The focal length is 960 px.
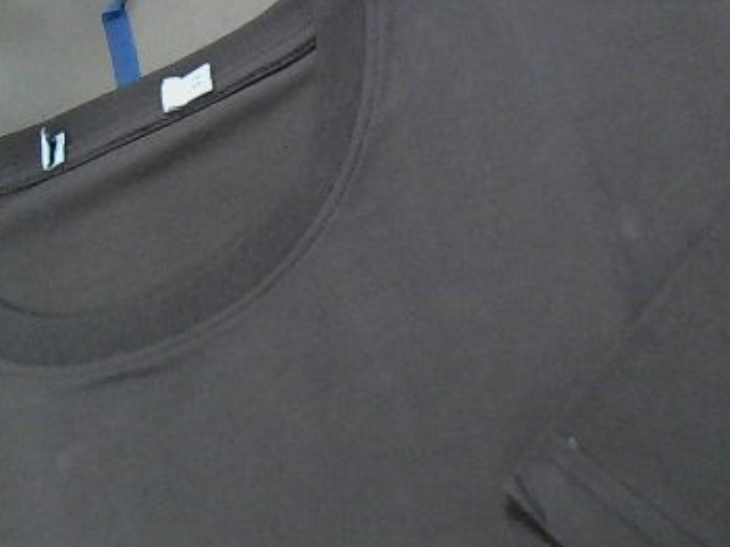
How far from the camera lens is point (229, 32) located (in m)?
0.334

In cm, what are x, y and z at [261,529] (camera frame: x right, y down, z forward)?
(-3.0, 7.3, 27.3)

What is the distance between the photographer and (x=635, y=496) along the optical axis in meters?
0.236

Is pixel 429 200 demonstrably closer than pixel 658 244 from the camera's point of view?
No

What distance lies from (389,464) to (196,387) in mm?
68

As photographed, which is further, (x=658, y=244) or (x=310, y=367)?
(x=310, y=367)

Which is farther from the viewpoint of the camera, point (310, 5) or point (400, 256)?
point (310, 5)

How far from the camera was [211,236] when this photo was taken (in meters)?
0.311

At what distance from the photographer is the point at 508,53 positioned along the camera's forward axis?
0.959 feet

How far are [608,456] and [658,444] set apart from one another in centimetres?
1.3

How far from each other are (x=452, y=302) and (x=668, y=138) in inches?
2.95

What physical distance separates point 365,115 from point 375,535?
5.06 inches

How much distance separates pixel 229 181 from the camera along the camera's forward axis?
1.033ft

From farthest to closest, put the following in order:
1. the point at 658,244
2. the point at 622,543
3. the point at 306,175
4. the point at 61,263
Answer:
the point at 61,263, the point at 306,175, the point at 658,244, the point at 622,543

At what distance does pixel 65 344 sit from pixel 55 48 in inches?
4.54

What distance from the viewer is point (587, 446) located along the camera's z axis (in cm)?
24.5

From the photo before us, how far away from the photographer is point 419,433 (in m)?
0.265

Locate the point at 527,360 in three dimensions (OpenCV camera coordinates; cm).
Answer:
(4.4, 2.4, 26.0)

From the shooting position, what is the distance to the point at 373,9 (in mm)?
314

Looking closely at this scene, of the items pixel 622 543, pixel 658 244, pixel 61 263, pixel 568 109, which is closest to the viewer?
pixel 622 543

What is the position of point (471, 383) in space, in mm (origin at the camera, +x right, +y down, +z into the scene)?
(29, 30, 264)

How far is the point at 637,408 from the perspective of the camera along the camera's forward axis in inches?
9.59

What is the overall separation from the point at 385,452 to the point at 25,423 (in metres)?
0.126
